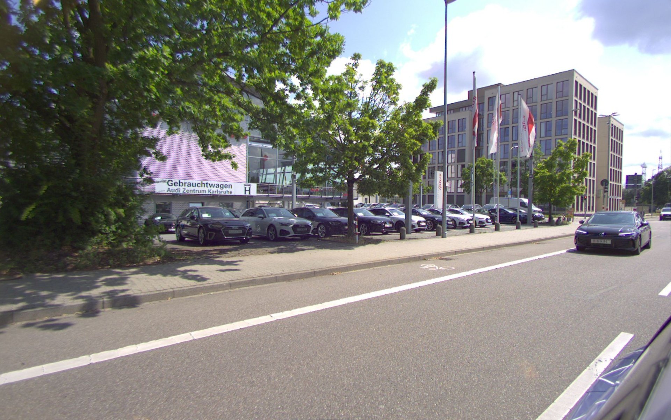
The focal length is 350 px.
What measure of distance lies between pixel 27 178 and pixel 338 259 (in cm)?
720

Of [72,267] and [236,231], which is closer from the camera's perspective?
[72,267]

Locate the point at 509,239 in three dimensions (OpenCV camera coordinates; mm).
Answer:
(7787, 1407, 15128)

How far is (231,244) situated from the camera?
41.2 ft

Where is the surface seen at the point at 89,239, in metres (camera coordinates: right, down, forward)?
(-5.10, 0.68, 7.34)

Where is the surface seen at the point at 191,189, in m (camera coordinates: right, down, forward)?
(-10.57, -1.20, 26.27)

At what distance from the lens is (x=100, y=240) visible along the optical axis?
26.4ft

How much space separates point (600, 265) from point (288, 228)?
9964mm

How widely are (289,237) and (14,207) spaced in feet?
31.3

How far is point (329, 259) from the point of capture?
29.6ft

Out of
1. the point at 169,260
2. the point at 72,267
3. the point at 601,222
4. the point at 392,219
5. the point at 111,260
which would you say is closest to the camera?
the point at 72,267

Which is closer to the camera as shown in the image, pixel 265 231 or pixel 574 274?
pixel 574 274

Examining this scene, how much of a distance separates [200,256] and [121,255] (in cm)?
173

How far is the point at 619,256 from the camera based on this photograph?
10826 millimetres

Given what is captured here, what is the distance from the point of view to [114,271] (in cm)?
689

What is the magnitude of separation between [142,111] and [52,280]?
324cm

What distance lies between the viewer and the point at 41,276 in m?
6.30

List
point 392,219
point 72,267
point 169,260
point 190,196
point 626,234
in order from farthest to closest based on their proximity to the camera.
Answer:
point 190,196, point 392,219, point 626,234, point 169,260, point 72,267

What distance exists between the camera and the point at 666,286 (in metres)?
6.71

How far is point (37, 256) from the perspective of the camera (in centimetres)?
721

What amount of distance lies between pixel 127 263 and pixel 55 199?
206 cm

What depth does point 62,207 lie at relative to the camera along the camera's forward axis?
7.60m

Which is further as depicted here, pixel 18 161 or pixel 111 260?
pixel 18 161
